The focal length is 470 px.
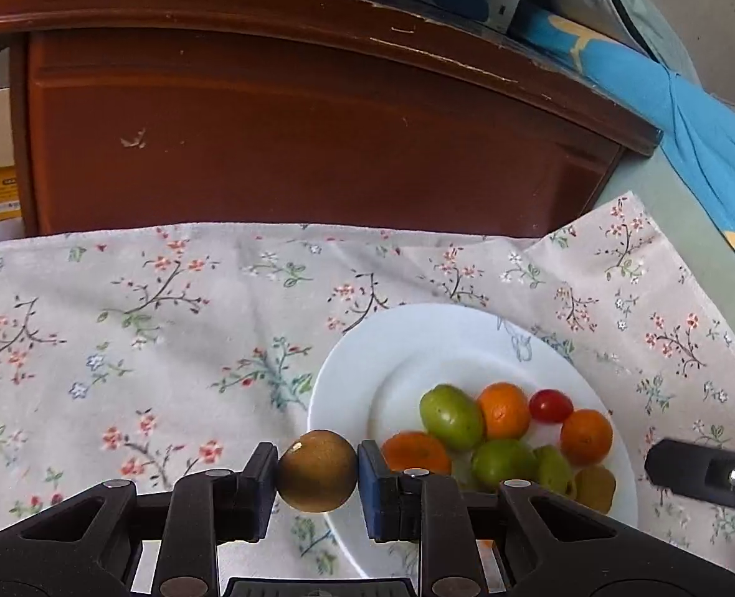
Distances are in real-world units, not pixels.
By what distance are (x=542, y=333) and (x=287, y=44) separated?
25.4cm

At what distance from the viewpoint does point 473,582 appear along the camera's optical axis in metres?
0.060

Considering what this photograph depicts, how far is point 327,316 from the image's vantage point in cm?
26.8

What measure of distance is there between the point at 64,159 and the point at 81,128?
0.022m

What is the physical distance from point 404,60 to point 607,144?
8.47 inches

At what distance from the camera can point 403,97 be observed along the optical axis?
0.260 m

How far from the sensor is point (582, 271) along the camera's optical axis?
0.388 meters

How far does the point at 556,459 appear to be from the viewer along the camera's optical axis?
214 millimetres

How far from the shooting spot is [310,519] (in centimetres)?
18.1

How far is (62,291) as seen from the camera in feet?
0.711

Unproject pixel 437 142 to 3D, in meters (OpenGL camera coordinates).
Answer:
(0.048, 0.104, -0.294)

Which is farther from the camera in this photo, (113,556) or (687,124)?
(687,124)

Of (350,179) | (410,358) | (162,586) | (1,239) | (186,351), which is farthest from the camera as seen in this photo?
(1,239)

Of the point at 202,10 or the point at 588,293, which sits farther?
the point at 588,293

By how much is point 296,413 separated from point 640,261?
0.319 m

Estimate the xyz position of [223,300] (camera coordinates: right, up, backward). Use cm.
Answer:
(-8.0, -0.1, -25.1)

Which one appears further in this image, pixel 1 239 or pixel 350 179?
pixel 1 239

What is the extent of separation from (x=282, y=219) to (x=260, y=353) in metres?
0.104

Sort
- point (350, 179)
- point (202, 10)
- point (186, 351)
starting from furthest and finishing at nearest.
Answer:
point (350, 179) > point (186, 351) > point (202, 10)

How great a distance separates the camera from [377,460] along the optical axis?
0.124 metres

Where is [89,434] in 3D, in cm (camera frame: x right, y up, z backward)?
(-12.2, -5.8, -17.1)

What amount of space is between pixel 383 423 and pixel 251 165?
0.165 meters

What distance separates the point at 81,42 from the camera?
170 mm
